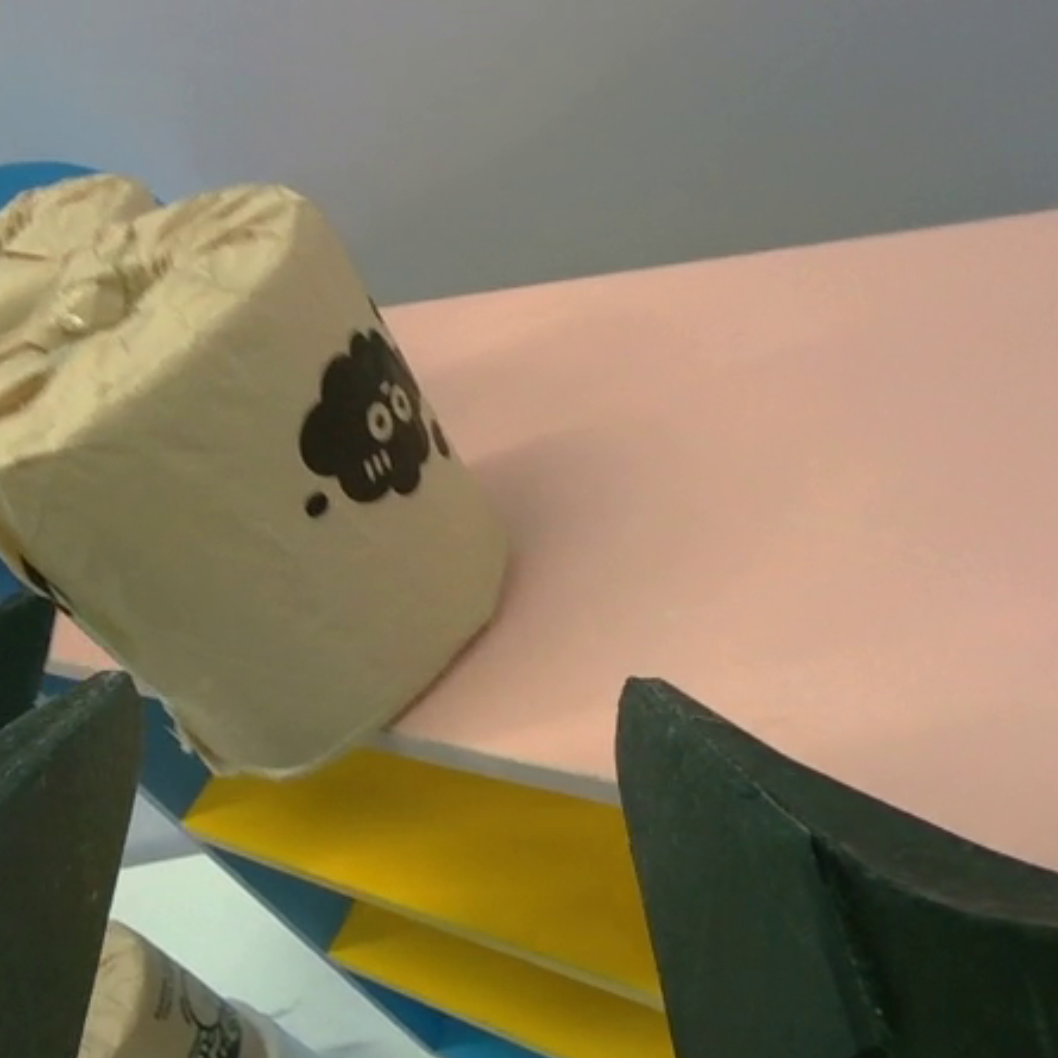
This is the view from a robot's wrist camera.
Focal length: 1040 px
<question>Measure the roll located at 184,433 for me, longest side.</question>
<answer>14.6 centimeters</answer>
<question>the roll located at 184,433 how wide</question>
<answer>9.8 centimeters</answer>
